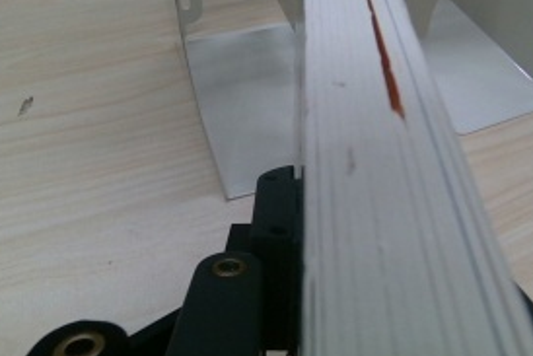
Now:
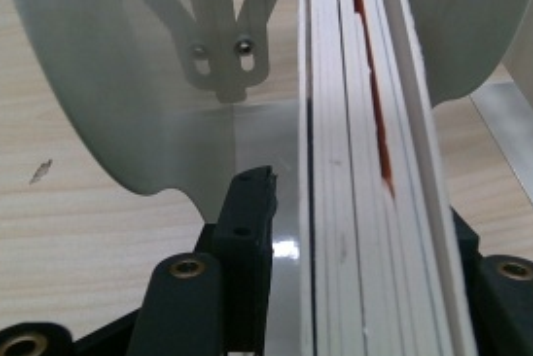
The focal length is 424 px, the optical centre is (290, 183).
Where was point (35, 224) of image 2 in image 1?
[34, 141]
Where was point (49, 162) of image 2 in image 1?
[31, 98]
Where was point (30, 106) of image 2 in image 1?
out of view
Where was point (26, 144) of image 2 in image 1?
[4, 89]
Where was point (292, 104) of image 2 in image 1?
[224, 35]
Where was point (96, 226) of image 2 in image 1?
[87, 135]
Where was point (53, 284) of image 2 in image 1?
[64, 178]
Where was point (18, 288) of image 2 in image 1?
[34, 185]
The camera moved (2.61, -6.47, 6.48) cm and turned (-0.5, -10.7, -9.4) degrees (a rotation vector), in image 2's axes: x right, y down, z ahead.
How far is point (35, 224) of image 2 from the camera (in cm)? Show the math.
Same point in image 1: (34, 141)
Lens distortion: small
With the camera's turn undone = (34, 141) rotated by (0.5, 10.7, 9.4) degrees = (141, 109)
Disparity in y = 109 − 224 = -115 px
Pixels from centre = 109 − 183 = -74 px
Depth = (focal length × move down − pixels from centre × move ahead) ÷ disparity = (424 × (-6.47) − (-74) × 6.48) ÷ (-115) = (-2743.28 − (-479.52)) ÷ (-115) = -2263.76 ÷ (-115) = 19.7 cm
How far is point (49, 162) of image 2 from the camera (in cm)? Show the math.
Same point in image 1: (31, 98)
Lens distortion: small
With the camera's turn undone = (31, 98) rotated by (0.5, 10.7, 9.4) degrees = (145, 70)
Disparity in x = 145 − 49 = 96 px
Pixels from centre = 145 − 290 = -145 px
Depth = (focal length × move right − pixels from centre × move ahead) ÷ disparity = (424 × 2.61 − (-145) × 6.48) ÷ 96 = (1106.64 − (-939.6)) ÷ 96 = 2046.24 ÷ 96 = 21.3 cm
